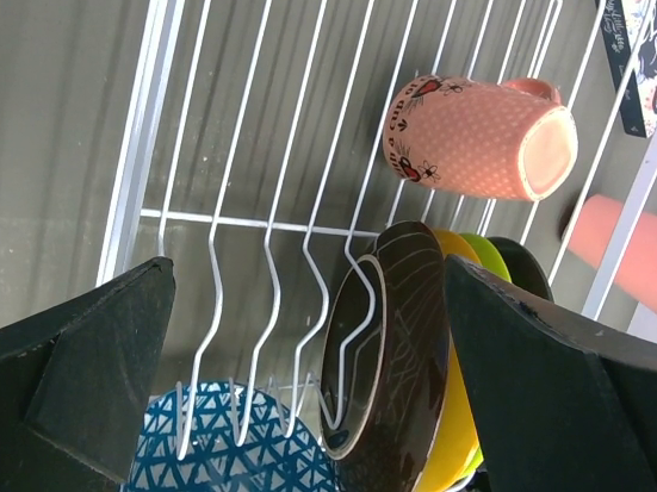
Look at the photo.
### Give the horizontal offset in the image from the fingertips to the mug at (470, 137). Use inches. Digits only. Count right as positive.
3.3

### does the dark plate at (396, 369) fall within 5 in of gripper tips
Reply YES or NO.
YES

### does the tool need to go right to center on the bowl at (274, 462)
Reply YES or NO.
NO

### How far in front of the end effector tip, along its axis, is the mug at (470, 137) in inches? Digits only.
3.8

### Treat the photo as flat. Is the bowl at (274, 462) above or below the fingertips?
below

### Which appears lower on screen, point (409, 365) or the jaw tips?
point (409, 365)

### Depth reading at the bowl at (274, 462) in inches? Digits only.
10.9

